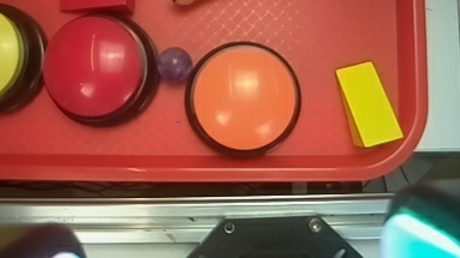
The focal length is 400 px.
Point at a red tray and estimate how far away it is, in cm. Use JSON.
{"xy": [321, 17], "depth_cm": 30.6}
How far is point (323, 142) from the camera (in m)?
0.302
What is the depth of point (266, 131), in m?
0.271
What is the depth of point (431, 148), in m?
0.308
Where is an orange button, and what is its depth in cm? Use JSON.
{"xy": [243, 100], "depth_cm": 26.9}
